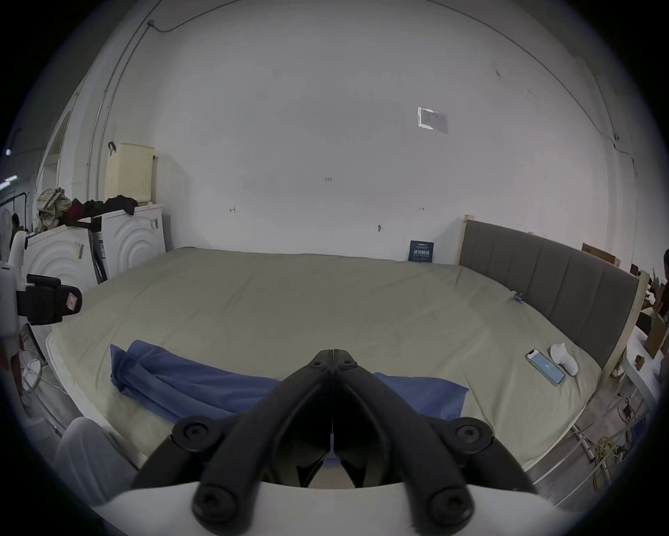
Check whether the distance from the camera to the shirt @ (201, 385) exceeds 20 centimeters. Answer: yes
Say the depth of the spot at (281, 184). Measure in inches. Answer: Depth: 45.1 inches.
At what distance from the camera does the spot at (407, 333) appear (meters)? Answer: I'd say 0.481 meters.
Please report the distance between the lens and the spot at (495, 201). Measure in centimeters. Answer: 112.0 centimeters.
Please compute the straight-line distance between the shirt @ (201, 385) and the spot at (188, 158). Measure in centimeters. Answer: Around 157.3 centimeters.
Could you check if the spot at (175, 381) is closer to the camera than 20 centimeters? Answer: no
